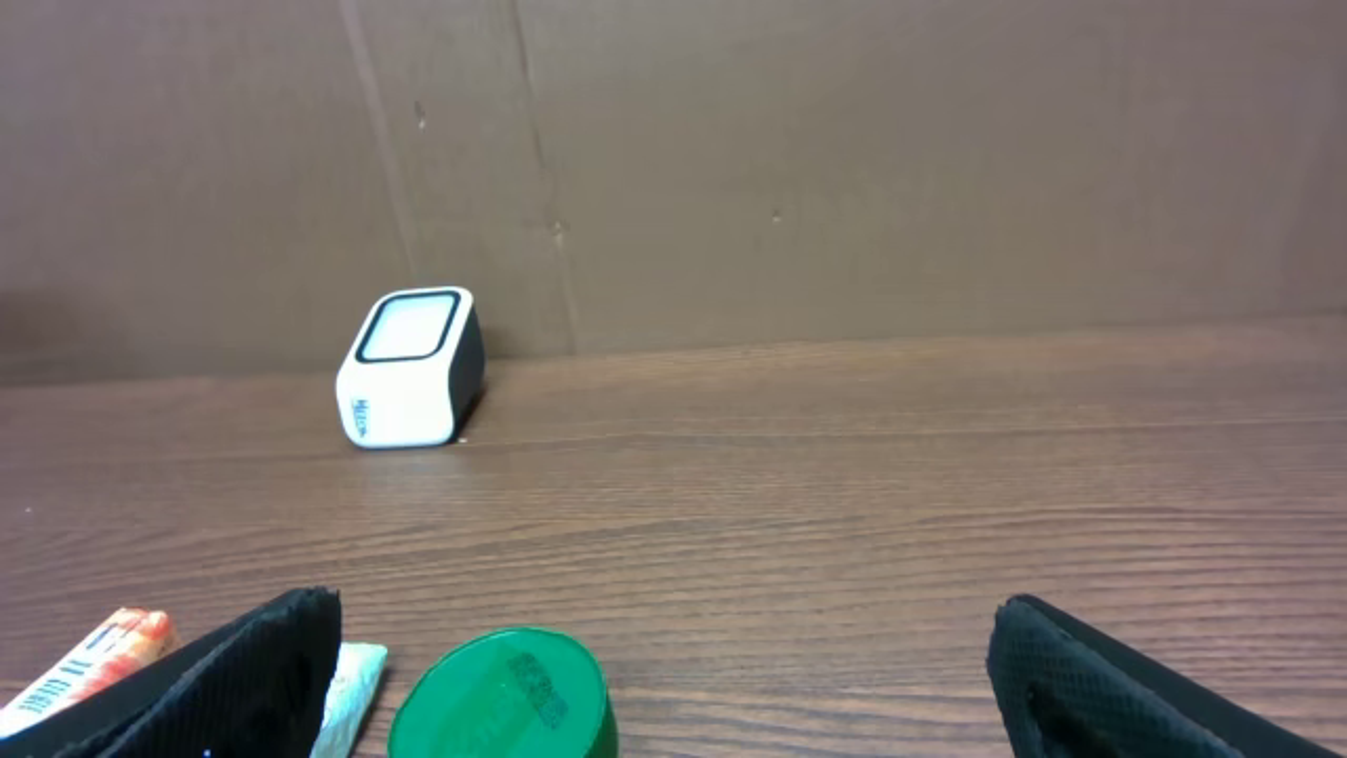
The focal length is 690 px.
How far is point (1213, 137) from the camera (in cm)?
51.5
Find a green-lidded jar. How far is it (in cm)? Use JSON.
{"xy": [508, 702], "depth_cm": 20.7}
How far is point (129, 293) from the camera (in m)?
0.69
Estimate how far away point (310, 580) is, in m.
0.40
